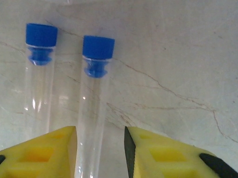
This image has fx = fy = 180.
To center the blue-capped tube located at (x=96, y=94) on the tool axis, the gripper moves 0.2 centimetres to the left and 1.1 centimetres up.
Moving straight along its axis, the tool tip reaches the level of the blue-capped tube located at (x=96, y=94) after 2.1 centimetres.
